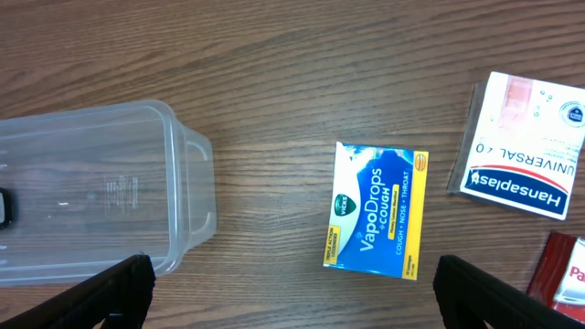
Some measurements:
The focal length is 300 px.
1. How much distance separates the camera from the surface at (565, 121) (inches)? Reply in plain English.
Depth: 9.2 inches.
2. The surface at (308, 231) is how far from the camera (inches)? Reply in plain English.
11.7 inches from the camera.
3. How far away does the surface at (516, 186) sit from the point where this was shot (inches)? Reply in plain English.
About 9.3 inches from the camera.
4. please estimate depth for the surface at (447, 23)
In inches, please. Reply in plain English.
I'd say 11.5 inches.
5. Camera-wise, the surface at (506, 83) or the surface at (81, 149), which is closer? Reply in plain English.
That's the surface at (506, 83).
6. Tell me the distance between the camera and the surface at (277, 76). In inches, please. Reply in plain English.
About 12.4 inches from the camera.
